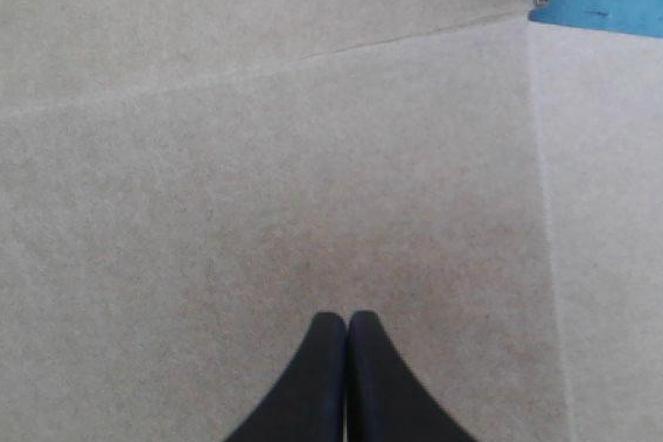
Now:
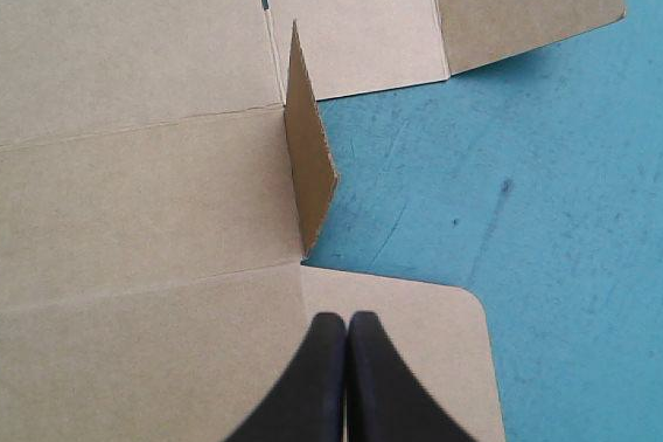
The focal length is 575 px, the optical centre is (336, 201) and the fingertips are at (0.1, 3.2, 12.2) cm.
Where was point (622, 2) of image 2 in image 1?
out of view
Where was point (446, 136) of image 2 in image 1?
out of view
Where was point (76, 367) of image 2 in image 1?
[118, 215]
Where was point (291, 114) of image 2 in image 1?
out of view
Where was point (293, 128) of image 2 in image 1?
out of view
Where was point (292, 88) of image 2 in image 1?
out of view
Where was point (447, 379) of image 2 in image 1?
out of view
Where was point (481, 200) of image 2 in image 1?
out of view
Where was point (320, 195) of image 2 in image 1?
out of view
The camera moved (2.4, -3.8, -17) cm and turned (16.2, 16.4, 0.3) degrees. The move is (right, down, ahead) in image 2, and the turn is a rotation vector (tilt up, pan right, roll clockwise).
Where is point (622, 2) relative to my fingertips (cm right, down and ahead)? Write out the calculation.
In image 1: out of view, so can't triangulate
Estimated depth ≈ 29.7 cm
Right of the camera ≈ 14.6 cm
Down from the camera ≈ -10.1 cm
Offset = (right, down, depth) − fingertips = (14.6, -10.1, 29.7) − (0.1, 3.2, 12.2) = (14.5, -13.3, 17.5) cm
Between the fingers? no
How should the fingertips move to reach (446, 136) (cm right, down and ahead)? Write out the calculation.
In image 1: out of view, so can't triangulate
Estimated depth ≈ 35.2 cm
Right of the camera = (x − centre x) × depth ÷ focal length = (446 − 336) × 35.2 ÷ 575 = 6.7 cm
Down from the camera = (y − centre y) × depth ÷ focal length = (136 − 201) × 35.2 ÷ 575 = -4.0 cm
Offset = (right, down, depth) − fingertips = (6.7, -4.0, 35.2) − (0.1, 3.2, 12.2) = (6.6, -7.2, 23.0) cm
Between the fingers? no
